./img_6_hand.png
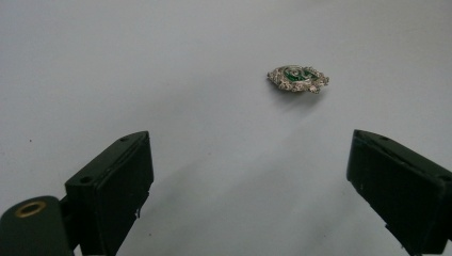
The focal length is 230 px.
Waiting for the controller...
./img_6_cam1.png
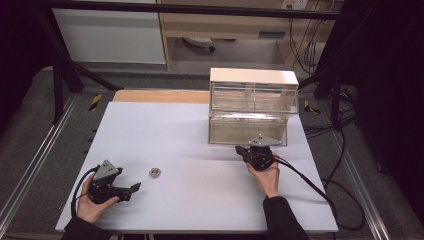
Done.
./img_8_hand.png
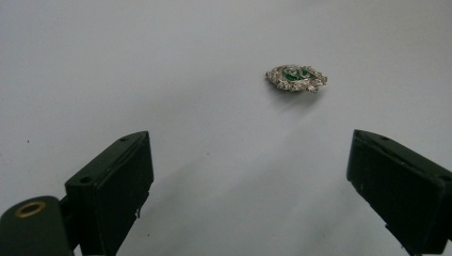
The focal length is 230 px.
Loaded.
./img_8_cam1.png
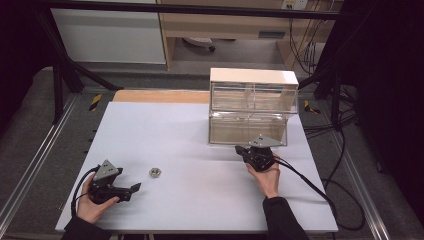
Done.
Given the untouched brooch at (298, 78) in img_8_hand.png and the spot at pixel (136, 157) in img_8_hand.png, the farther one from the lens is the untouched brooch at (298, 78) in img_8_hand.png.
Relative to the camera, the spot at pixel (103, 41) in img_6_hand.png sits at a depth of 173 mm.
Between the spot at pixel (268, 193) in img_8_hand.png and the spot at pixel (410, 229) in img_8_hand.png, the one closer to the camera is the spot at pixel (410, 229) in img_8_hand.png.
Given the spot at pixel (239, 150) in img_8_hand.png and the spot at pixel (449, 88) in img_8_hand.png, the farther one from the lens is the spot at pixel (449, 88) in img_8_hand.png.
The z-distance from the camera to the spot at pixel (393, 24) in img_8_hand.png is 198 mm.
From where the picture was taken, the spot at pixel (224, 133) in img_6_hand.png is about 134 mm away.
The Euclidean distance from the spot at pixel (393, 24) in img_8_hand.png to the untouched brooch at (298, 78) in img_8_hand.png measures 128 mm.
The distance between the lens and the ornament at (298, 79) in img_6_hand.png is 145 mm.
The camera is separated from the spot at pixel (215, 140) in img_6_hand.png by 132 mm.
